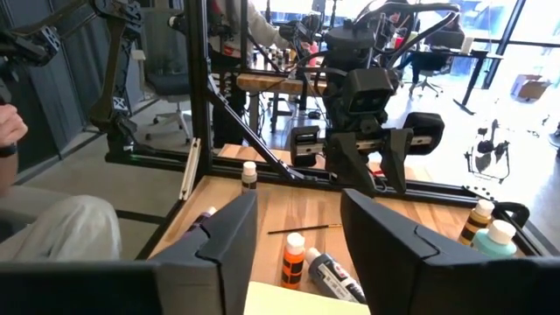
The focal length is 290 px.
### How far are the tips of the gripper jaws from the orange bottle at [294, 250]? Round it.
0.35 m

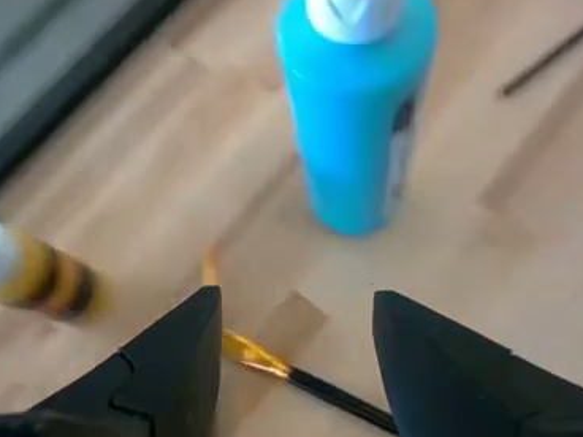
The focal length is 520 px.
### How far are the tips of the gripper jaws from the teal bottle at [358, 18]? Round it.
0.08 m

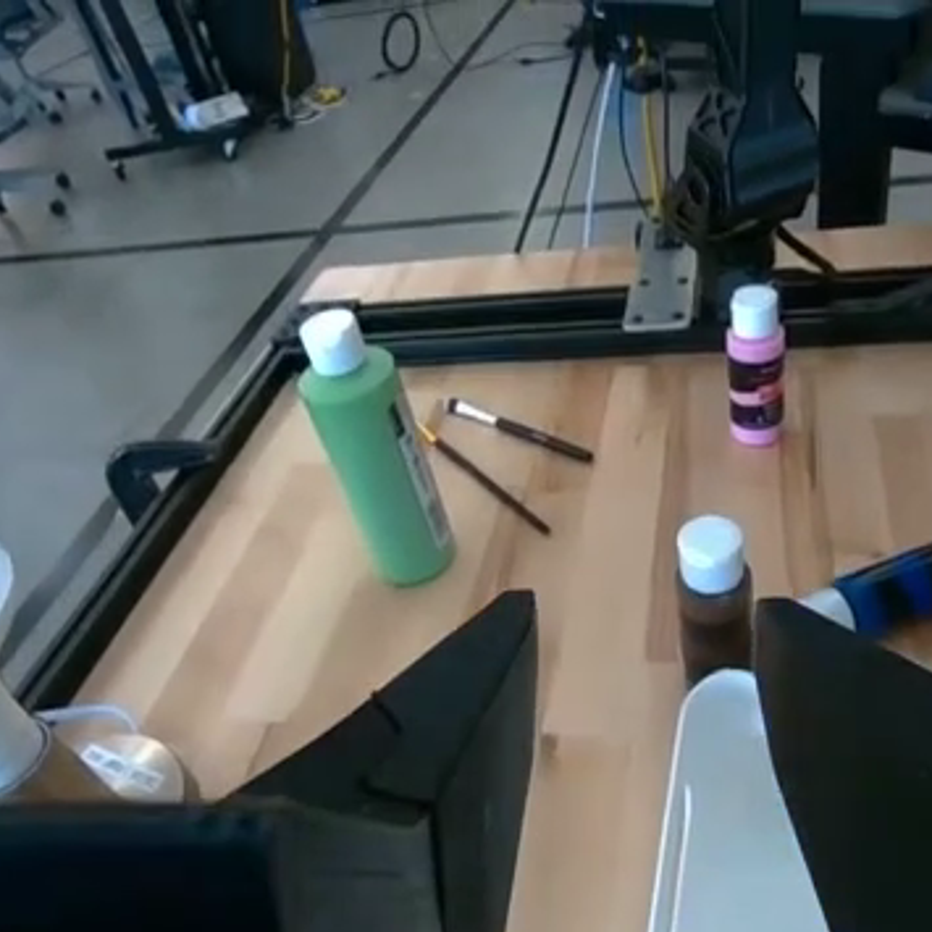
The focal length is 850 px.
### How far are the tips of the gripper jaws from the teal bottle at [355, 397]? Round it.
0.33 m

